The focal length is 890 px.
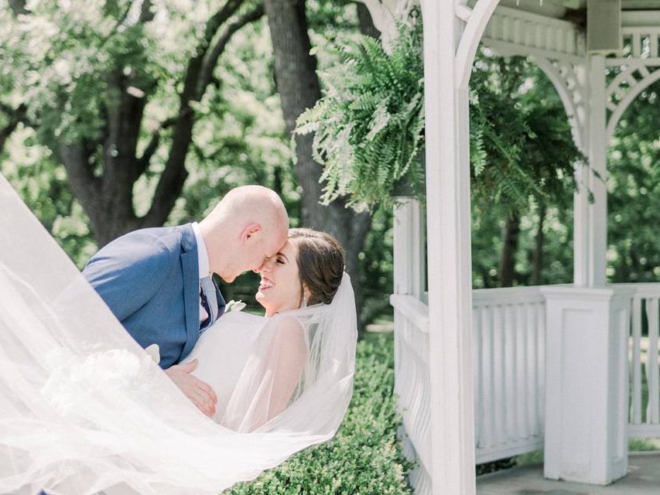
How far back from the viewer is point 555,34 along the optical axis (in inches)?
227

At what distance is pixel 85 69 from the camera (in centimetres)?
859

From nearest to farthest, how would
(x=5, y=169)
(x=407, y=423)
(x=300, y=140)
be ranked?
(x=407, y=423), (x=300, y=140), (x=5, y=169)

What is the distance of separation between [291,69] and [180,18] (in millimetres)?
3784

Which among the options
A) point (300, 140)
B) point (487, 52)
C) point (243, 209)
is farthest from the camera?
point (487, 52)

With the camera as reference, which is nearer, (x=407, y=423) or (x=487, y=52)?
(x=407, y=423)

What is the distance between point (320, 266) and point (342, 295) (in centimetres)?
18

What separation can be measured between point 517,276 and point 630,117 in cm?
816

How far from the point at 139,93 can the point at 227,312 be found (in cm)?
736

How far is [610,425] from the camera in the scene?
547 cm

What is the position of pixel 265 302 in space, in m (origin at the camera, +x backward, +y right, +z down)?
(-3.33, -0.24, 0.21)

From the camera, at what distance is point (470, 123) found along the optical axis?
4.38 meters

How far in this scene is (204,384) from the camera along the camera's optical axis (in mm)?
3013

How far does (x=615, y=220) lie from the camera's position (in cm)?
1482

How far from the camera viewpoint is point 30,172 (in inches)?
500

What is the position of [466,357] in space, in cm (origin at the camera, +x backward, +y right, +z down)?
(-395, 61, 49)

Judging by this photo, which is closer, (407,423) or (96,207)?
(407,423)

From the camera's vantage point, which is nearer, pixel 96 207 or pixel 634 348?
pixel 634 348

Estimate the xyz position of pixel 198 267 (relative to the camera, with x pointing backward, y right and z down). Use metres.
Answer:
(-2.98, -0.44, 0.07)

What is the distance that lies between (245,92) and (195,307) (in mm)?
10697

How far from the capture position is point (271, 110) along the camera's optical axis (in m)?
14.0

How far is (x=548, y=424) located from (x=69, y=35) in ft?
19.4

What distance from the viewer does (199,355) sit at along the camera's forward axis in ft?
10.2
